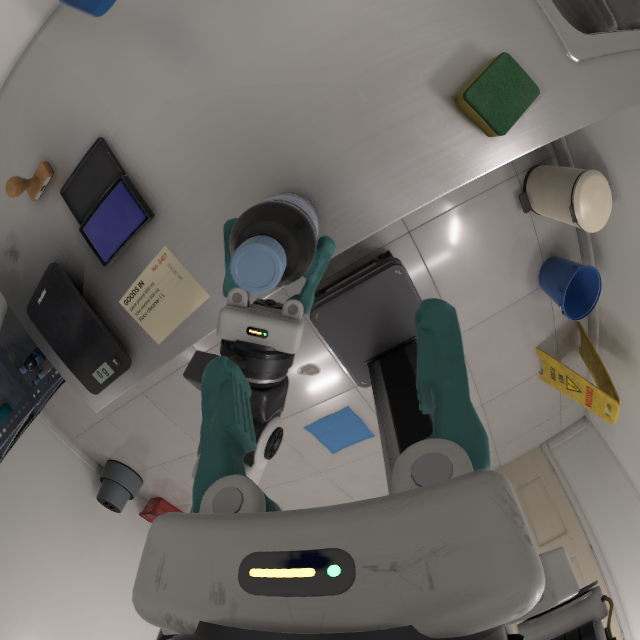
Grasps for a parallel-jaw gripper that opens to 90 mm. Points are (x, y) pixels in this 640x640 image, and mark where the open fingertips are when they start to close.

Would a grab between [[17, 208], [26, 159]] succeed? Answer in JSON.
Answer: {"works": true}

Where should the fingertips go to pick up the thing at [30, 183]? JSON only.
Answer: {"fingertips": [[18, 161], [29, 207]]}

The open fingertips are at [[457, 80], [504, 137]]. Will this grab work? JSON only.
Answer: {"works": true}

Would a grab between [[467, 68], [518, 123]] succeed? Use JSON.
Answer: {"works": true}

